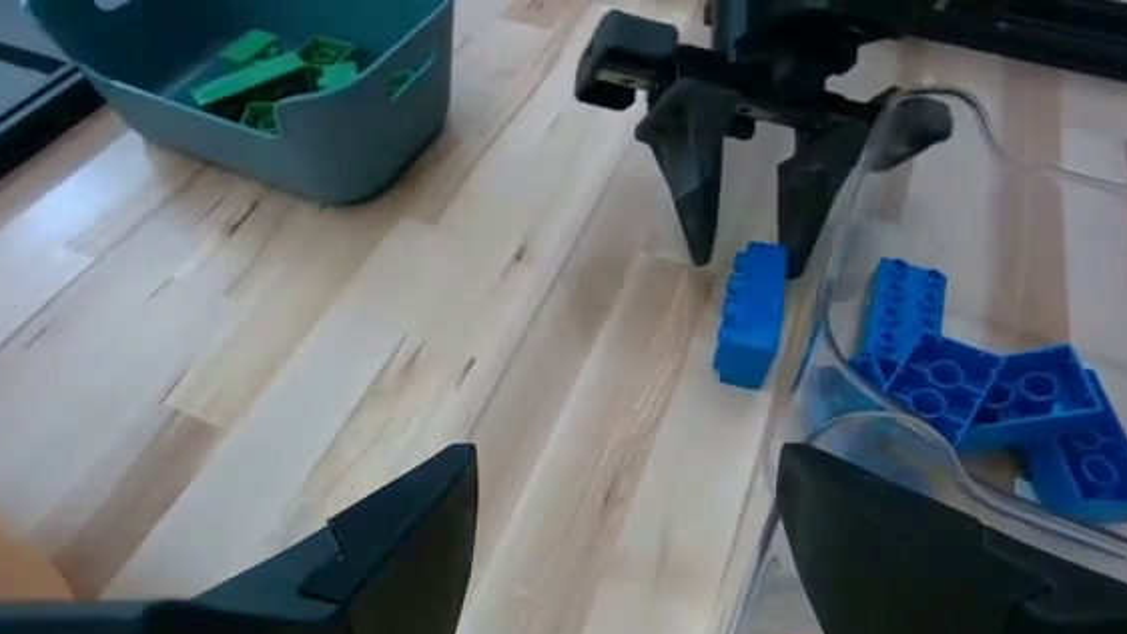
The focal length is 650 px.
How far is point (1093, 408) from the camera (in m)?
0.252
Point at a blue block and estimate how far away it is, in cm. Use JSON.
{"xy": [1087, 474], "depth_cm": 25.3}
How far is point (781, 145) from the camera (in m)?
0.420
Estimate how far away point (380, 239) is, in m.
0.360
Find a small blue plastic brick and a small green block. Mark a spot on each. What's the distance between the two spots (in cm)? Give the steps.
Small blue plastic brick: pixel (748, 338), depth ≈ 29.0 cm
Small green block: pixel (253, 47), depth ≈ 40.3 cm
Gap across the image ≈ 33.5 cm
Depth gap = 40.3 − 29.0 = 11.3 cm
Straight-line distance = √(gap across the image² + depth gap²) = √(33.5² + 11.3²) = 35.4 cm
